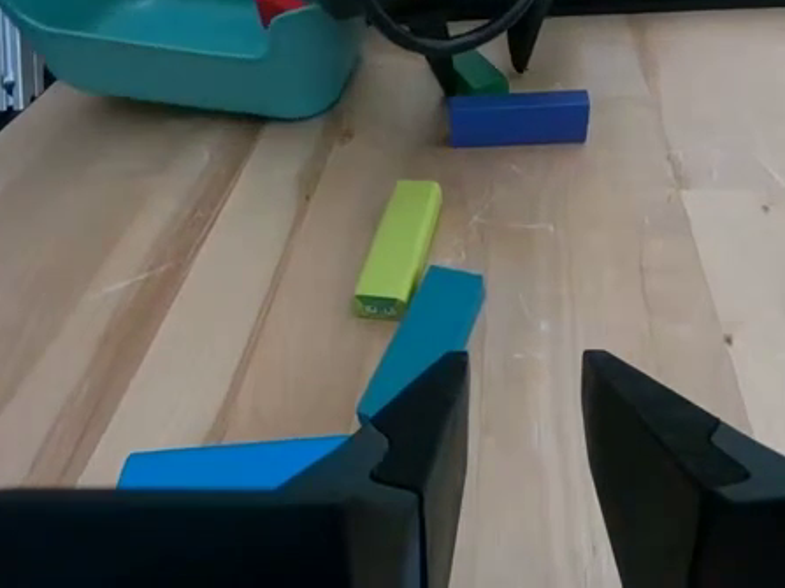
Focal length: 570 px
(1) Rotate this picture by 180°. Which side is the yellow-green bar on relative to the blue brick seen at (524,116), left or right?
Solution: Right
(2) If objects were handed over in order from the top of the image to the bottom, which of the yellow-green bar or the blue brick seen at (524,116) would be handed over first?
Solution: The blue brick
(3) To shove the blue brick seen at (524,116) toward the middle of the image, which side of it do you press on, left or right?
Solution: Right
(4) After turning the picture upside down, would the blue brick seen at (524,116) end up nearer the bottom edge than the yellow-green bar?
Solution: Yes
